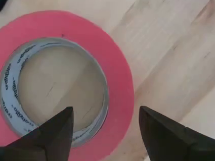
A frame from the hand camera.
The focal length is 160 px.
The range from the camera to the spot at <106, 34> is 0.109 m.
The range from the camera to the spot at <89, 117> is 0.139 m.
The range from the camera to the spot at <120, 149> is 0.143 m.
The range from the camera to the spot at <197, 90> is 0.141 m.
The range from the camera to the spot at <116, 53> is 0.111 m.
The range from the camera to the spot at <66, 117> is 0.082 m.
